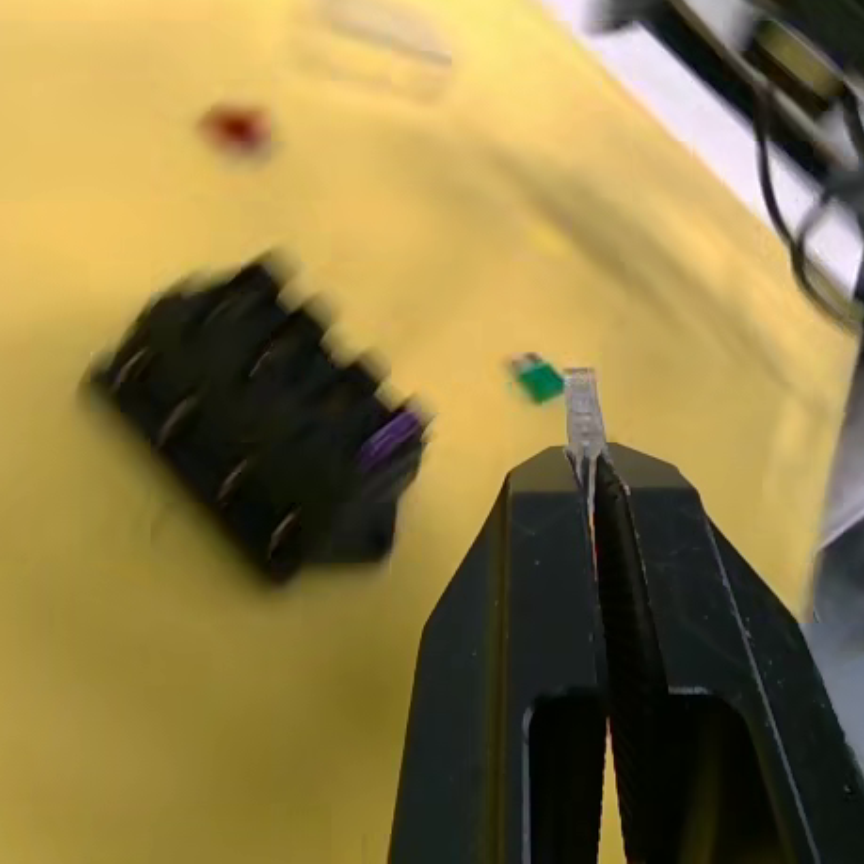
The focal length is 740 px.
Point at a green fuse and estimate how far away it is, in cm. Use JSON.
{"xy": [535, 373], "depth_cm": 25.4}
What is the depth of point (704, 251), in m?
0.402
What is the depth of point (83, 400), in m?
0.160
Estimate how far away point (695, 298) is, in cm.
36.2
